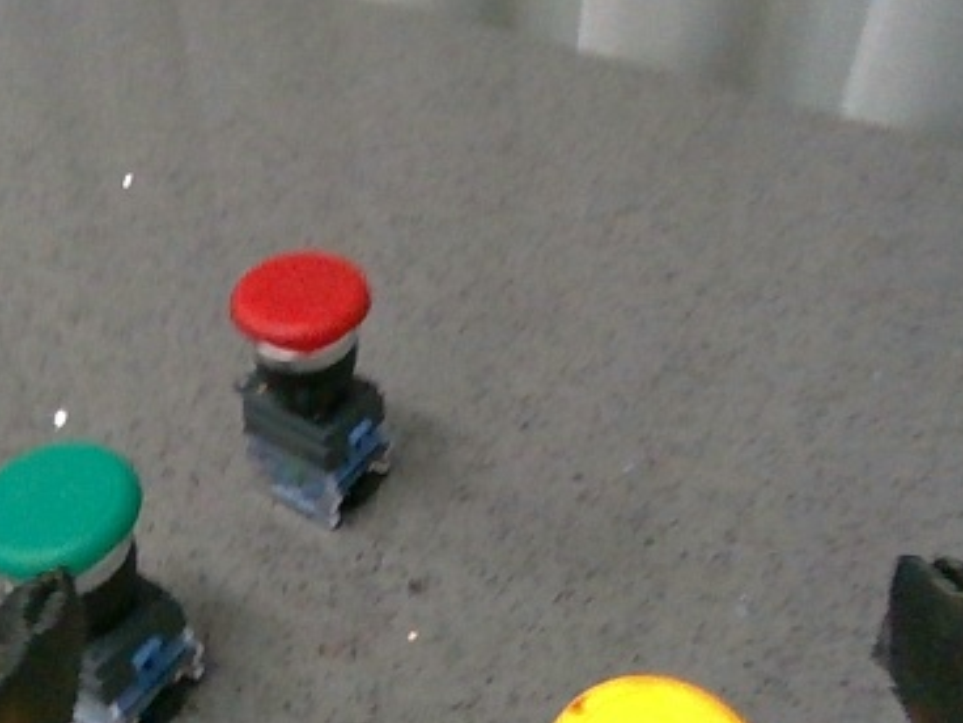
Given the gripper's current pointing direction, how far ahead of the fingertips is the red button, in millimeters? About 175 millimeters, forward only.
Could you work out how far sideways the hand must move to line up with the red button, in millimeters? For the red button: 27 millimeters left.
